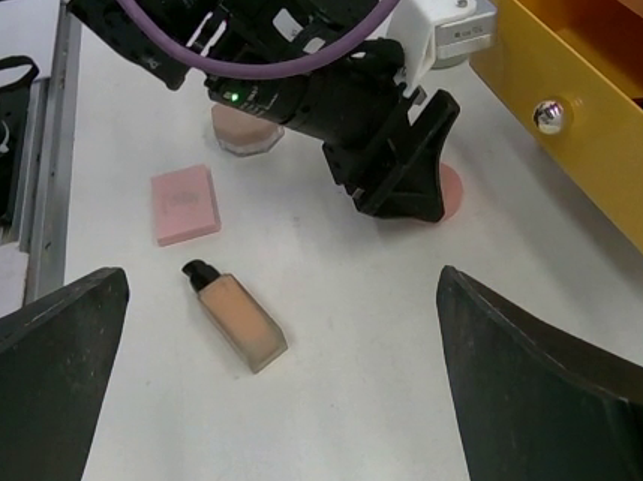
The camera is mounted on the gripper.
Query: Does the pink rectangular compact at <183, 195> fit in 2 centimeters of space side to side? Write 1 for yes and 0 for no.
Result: 0
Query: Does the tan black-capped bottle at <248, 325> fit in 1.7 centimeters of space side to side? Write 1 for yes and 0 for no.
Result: 0
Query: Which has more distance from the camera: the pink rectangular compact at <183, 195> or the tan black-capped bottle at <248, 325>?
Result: pink rectangular compact
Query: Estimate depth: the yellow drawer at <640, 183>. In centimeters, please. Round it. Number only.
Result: 32
